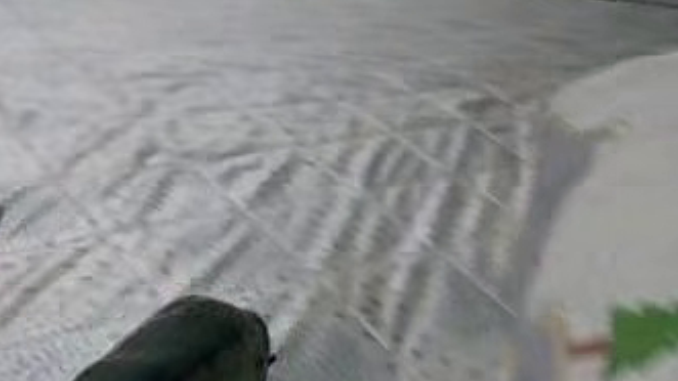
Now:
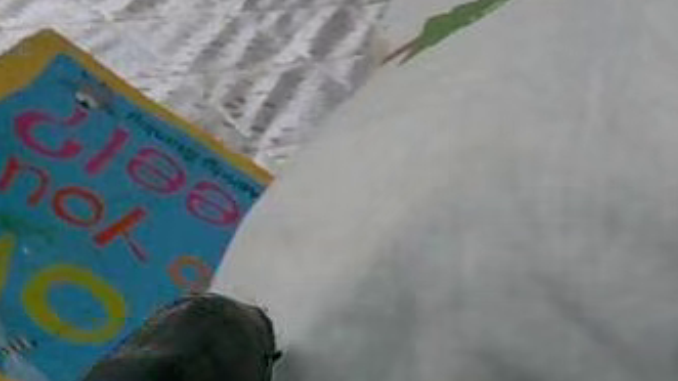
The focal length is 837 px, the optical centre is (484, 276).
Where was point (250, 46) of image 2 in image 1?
[376, 234]
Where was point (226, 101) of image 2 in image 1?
[362, 305]
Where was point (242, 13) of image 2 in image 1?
[363, 192]
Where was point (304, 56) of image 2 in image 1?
[427, 243]
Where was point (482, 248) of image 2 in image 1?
out of view
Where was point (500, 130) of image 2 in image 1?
out of view
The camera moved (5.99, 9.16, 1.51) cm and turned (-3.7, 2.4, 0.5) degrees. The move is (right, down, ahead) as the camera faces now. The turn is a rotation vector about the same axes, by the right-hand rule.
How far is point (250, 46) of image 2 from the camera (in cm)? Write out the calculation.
Same point in image 1: (376, 234)
Lens distortion: small
With the camera's turn undone = (376, 234) rotated by (3.7, -2.4, -0.5) degrees = (339, 180)
Disparity in y = 180 - 46 = 134 px
Pixels from centre = 180 - 276 = -96 px
Depth = (focal length * move down - pixels from centre * move ahead) / disparity = (837 * 9.16 - (-96) * 1.51) / 134 = (7666.92 - (-144.96)) / 134 = 7811.88 / 134 = 58.3 cm
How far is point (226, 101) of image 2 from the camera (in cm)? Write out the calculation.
Same point in image 1: (362, 305)
Lens distortion: small
With the camera's turn undone = (362, 305) rotated by (3.7, -2.4, -0.5) degrees = (326, 252)
Disparity in y = 252 - 101 = 151 px
Pixels from centre = 252 - 276 = -24 px
Depth = (focal length * move down - pixels from centre * move ahead) / disparity = (837 * 9.16 - (-24) * 1.51) / 151 = (7666.92 - (-36.24)) / 151 = 7703.16 / 151 = 51.0 cm
